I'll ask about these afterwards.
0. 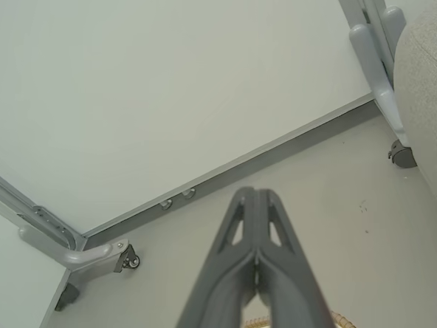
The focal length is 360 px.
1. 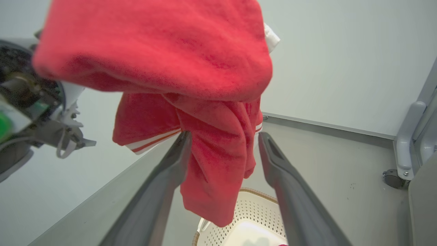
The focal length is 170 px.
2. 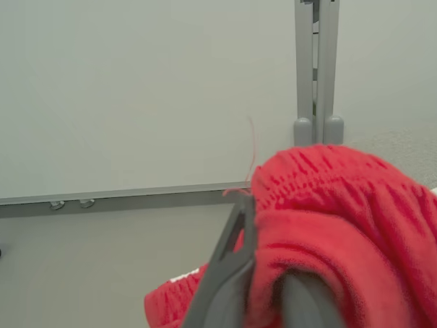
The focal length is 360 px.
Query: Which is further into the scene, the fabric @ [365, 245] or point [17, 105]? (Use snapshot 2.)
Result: That would be point [17, 105].
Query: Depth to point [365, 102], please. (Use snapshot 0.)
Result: Roughly 81 centimeters.
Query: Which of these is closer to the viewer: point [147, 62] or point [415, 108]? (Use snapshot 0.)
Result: Point [415, 108] is closer to the camera.
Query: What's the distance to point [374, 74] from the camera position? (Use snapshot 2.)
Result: I'd say 70 centimeters.
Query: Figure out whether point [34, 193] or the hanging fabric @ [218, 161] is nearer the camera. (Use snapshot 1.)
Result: The nearer one is the hanging fabric @ [218, 161].
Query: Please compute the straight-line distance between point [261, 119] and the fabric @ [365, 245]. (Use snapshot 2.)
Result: The distance is about 71 centimeters.
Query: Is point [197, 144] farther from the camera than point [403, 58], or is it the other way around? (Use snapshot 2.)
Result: I think point [197, 144].
